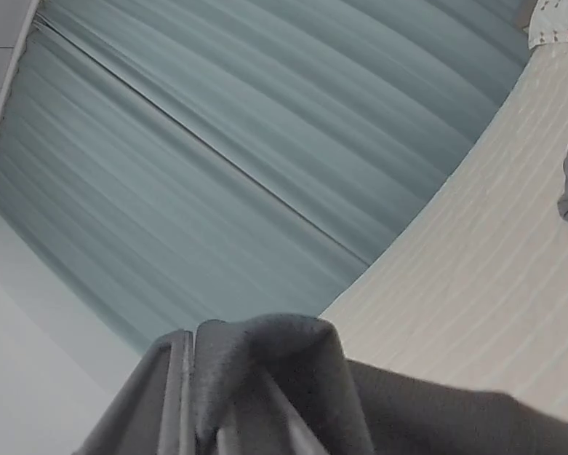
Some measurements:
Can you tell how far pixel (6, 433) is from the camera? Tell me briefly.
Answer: About 1.9 metres from the camera.
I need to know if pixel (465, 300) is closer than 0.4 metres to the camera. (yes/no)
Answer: no
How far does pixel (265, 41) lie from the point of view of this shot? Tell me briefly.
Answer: Maybe 1.7 metres.
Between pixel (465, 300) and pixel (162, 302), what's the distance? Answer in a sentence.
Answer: My estimate is 2.0 metres.
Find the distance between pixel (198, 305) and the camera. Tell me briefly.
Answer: Maybe 2.4 metres.
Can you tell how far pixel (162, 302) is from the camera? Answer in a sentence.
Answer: Its depth is about 2.4 metres.
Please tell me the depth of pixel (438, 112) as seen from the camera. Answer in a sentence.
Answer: The camera is 1.7 metres from pixel (438, 112).
